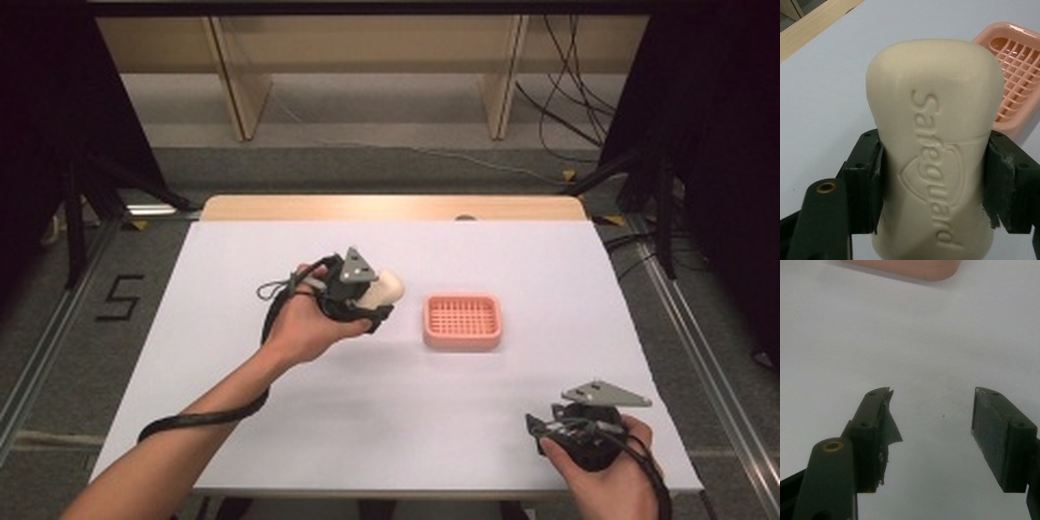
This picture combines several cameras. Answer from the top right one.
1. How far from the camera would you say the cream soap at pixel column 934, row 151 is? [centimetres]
8.1 centimetres
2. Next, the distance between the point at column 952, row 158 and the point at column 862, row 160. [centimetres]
3.0 centimetres
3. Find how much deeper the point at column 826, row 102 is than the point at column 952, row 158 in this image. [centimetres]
18.9 centimetres
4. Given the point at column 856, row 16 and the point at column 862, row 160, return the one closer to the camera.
The point at column 862, row 160
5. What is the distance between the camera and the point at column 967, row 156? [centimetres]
8.1 centimetres
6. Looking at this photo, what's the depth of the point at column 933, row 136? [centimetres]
7.9 centimetres
